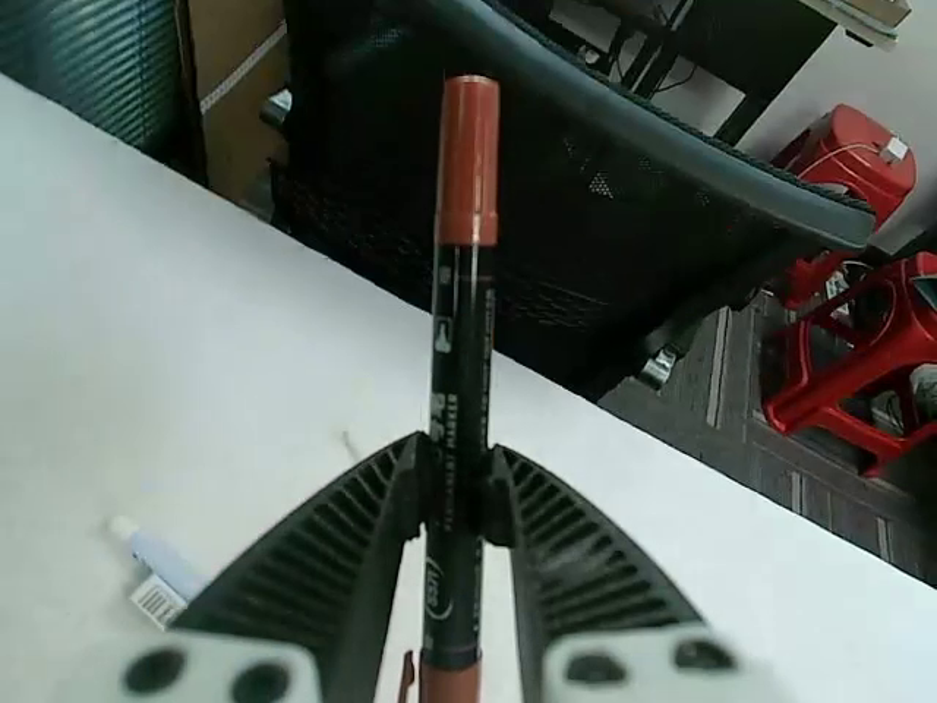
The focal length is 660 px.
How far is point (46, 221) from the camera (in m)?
0.422
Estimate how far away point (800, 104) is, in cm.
245.2
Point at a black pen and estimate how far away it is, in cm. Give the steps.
Location: (456, 337)
Edge pixels: (430, 388), (489, 390)
Apparent size = √((489 - 430)² + (390 - 388)²) = 59 px
Real size ≈ 1.2 cm
Distance = focal length × real size / apparent size = 660 × 1.2 / 59 = 13.4 cm
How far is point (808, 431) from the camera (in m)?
1.771
